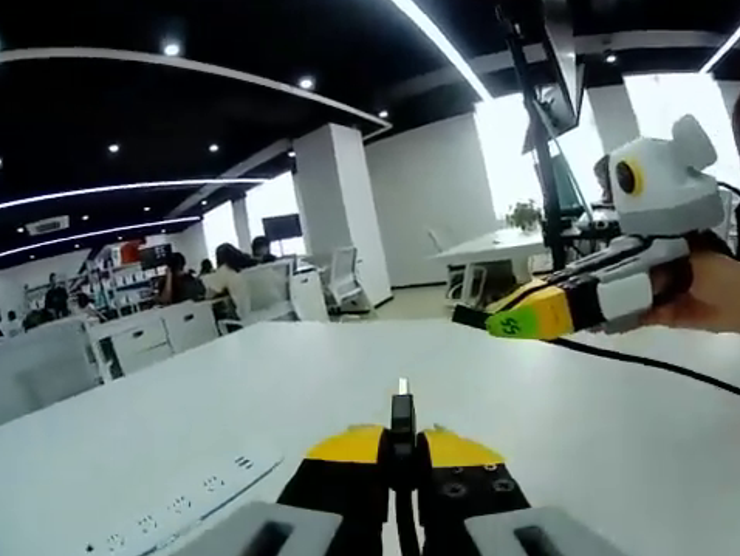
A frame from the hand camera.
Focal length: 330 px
The distance from the camera to the spot at (424, 163) is 188.9 inches.
The spot at (277, 220) is at a depth of 172.2 inches.
Weighing the spot at (301, 372) against the spot at (287, 2) for camera distance, the nearer is the spot at (301, 372).
The spot at (282, 471) lies at roughly 10.2 inches from the camera.
From the lens, the spot at (236, 377) is about 20.9 inches away.
Measured from the camera, the spot at (598, 459) is 6.8 inches away.
Between the spot at (277, 220) and the spot at (287, 2), the distance is 116.1 inches.
